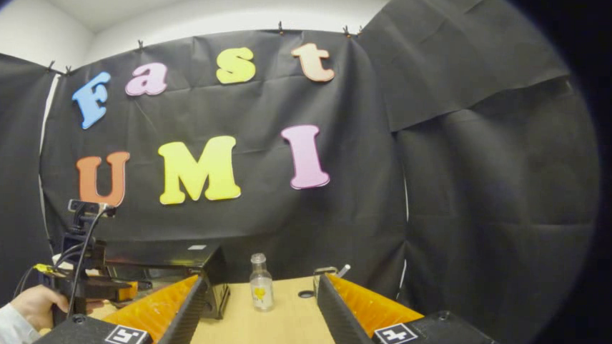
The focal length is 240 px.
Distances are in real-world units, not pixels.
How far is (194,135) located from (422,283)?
1187mm

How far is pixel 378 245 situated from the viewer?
91.4 cm

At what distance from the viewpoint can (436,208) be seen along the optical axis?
74.9cm

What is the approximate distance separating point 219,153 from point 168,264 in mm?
573

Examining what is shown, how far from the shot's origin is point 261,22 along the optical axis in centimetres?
107.8

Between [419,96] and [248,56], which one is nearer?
[419,96]

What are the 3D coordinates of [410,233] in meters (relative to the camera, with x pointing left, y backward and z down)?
(-0.463, -0.892, 0.284)

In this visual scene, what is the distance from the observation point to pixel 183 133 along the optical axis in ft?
2.85

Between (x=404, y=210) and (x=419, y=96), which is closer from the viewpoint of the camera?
(x=419, y=96)

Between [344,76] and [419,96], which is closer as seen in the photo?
[419,96]

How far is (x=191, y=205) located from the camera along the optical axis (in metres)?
0.83

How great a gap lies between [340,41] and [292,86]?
1.652 ft

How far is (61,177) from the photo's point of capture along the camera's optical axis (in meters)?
0.60

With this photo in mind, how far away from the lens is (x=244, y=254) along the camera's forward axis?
2.768 ft

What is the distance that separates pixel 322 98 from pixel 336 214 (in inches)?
22.81

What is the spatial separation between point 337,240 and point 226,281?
481 millimetres

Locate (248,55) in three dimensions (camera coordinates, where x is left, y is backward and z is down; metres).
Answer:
(0.251, -0.991, -0.673)

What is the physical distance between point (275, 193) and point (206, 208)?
0.29 m

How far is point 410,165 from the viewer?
89.0cm

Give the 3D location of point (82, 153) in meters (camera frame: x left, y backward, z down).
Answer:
(1.025, -0.691, -0.132)

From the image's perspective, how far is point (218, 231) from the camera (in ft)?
2.75
